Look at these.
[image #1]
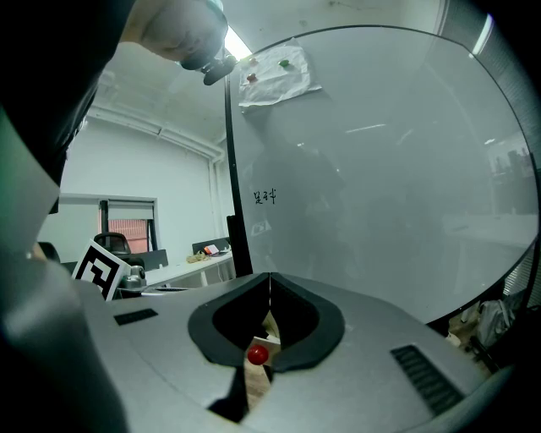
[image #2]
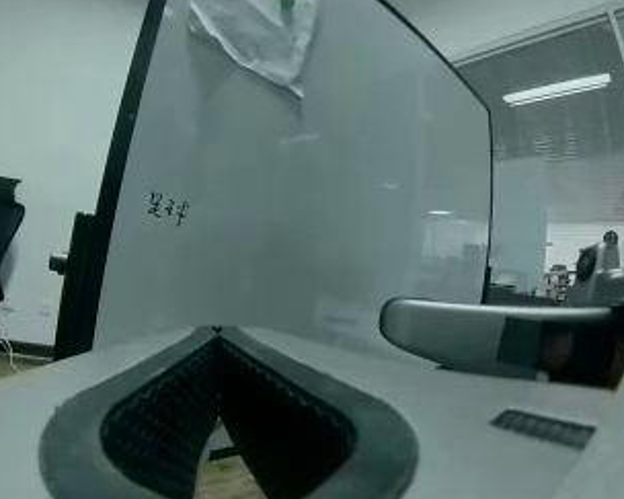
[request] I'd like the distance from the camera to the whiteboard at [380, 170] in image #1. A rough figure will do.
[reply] Roughly 0.17 metres from the viewpoint.
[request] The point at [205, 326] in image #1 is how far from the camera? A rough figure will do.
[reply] Somewhere near 0.04 metres.
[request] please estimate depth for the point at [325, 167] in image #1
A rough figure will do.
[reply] It's about 0.20 metres away.
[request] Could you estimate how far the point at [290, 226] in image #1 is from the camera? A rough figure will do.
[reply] It's roughly 0.23 metres from the lens.
